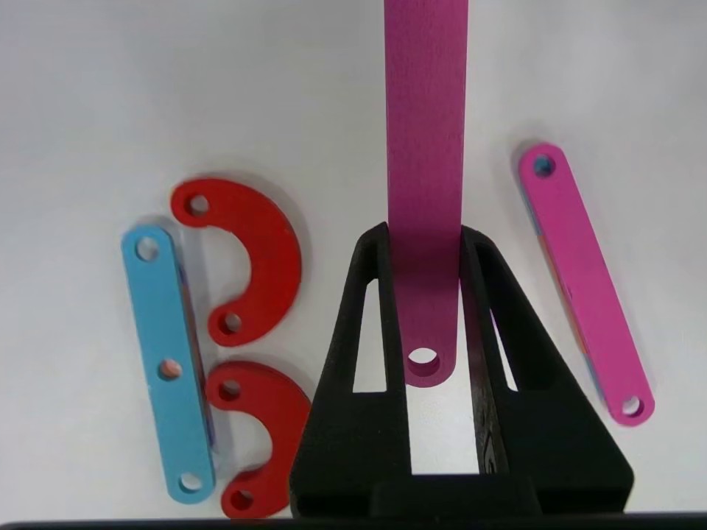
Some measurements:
The depth of the long pink bar at (551, 188) is 8 inches.
The estimated length of the long pink bar at (551, 188) is 5 inches.
